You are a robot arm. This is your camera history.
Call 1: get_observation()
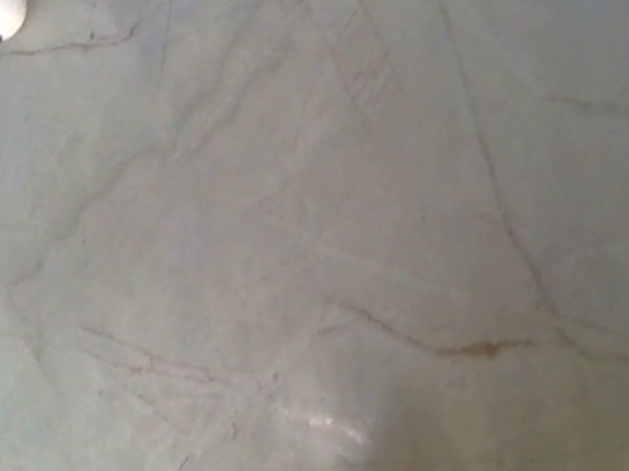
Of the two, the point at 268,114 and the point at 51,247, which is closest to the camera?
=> point at 268,114
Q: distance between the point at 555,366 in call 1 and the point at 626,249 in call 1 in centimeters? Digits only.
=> 1.6
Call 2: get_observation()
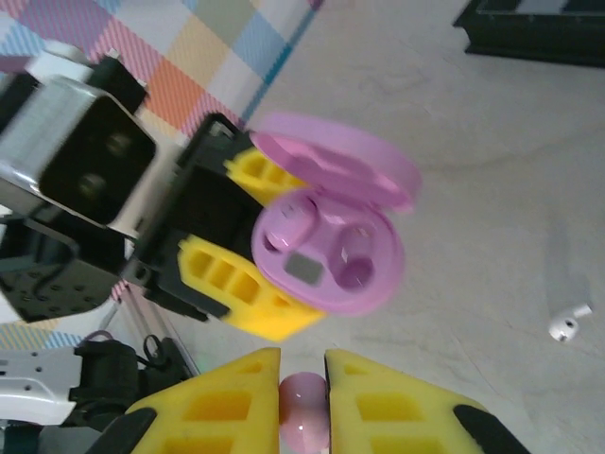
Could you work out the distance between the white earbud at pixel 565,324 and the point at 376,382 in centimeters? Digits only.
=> 24.7
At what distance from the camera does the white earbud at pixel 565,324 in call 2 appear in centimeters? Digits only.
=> 25.0
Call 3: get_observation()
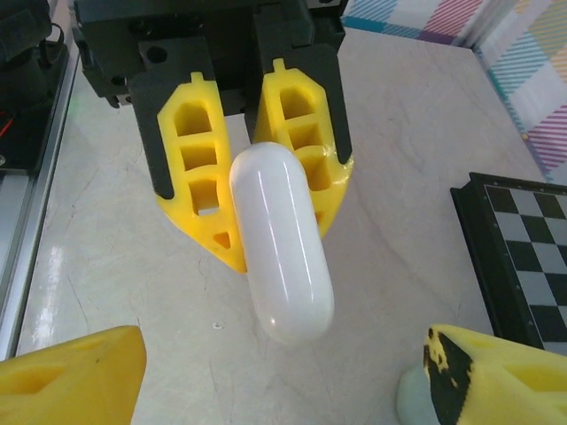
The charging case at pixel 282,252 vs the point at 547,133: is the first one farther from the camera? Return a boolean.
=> False
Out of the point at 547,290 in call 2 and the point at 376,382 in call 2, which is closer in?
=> point at 376,382 in call 2
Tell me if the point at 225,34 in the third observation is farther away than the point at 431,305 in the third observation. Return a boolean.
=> False
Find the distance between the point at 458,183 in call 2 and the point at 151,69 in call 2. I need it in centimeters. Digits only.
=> 51.8
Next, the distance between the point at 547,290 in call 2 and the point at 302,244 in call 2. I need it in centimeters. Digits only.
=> 24.0
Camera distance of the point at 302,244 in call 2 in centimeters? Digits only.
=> 13.3
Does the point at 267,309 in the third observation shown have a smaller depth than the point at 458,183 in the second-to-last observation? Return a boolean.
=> True
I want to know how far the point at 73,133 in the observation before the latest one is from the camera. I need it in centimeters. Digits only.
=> 11.9
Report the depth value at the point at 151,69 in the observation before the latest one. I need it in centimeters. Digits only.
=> 61.0
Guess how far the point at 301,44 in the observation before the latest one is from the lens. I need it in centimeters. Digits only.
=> 66.7
